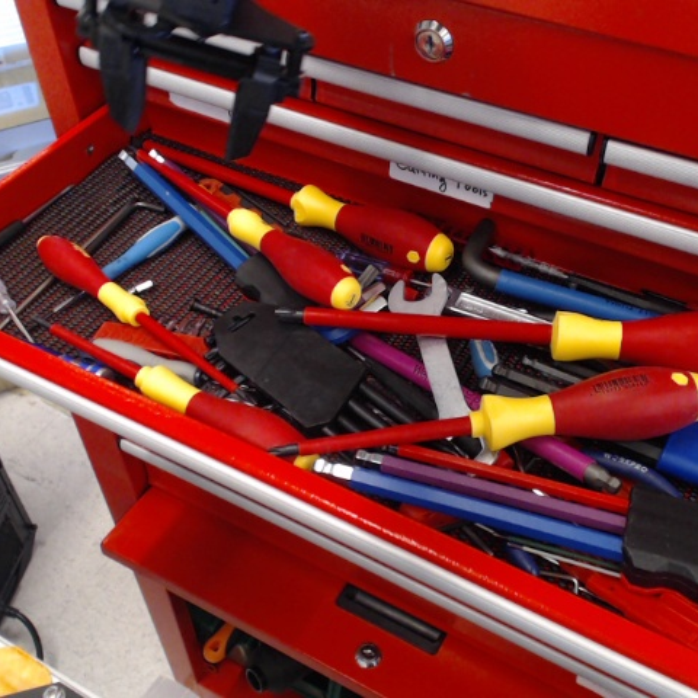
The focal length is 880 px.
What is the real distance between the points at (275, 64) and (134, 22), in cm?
6.5
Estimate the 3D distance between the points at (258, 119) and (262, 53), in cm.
3.0
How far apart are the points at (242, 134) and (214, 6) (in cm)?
6.2
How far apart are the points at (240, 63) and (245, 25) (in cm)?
1.8
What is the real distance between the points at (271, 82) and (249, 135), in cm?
3.2
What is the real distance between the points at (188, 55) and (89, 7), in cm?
4.5
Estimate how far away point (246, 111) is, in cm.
40.5
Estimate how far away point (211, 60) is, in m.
0.396
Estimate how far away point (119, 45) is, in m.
0.383
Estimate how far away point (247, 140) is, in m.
0.418
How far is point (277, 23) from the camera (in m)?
0.395
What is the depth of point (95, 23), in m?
0.380
